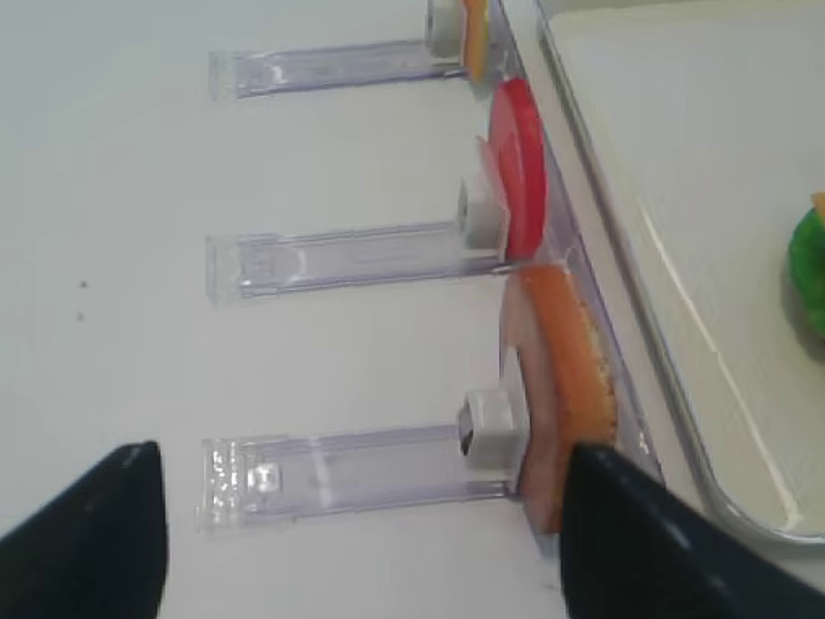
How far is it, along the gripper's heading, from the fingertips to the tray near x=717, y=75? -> approx. 0.377 m
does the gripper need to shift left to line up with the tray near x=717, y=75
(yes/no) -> no
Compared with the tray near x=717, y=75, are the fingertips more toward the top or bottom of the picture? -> bottom
